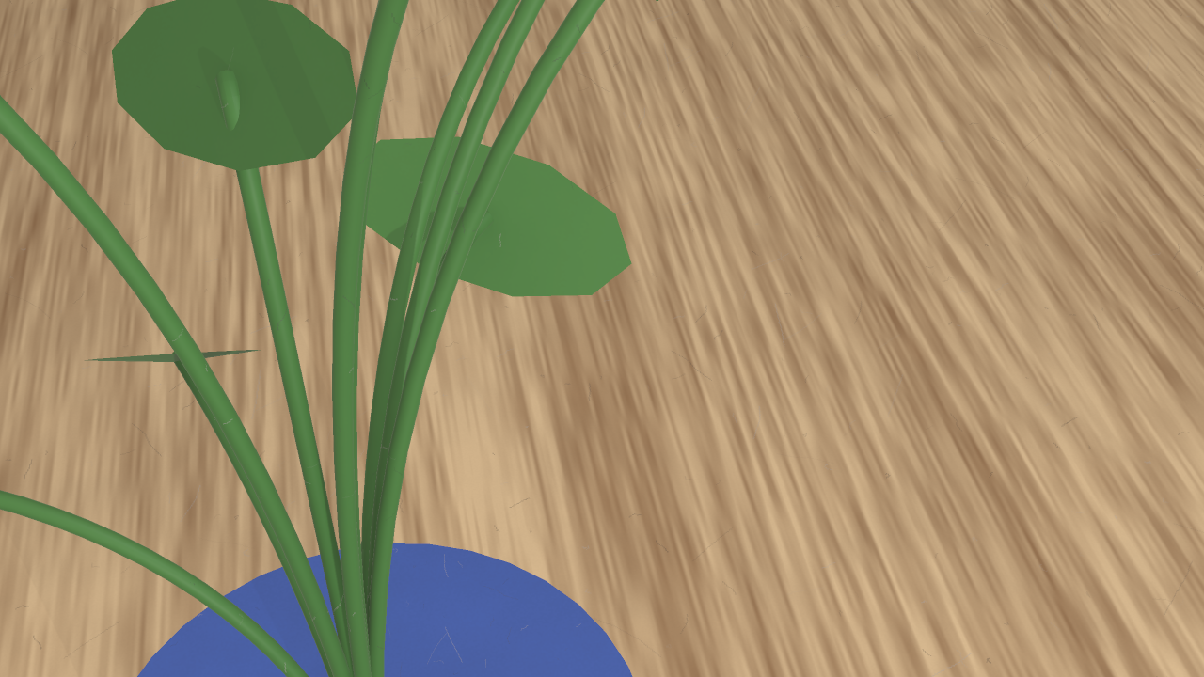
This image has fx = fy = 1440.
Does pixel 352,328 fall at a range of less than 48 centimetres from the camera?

Yes

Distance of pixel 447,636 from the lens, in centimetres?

39.2

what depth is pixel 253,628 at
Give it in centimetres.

33.1

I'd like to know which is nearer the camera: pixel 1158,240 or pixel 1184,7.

pixel 1158,240

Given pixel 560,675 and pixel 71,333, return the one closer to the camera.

pixel 560,675

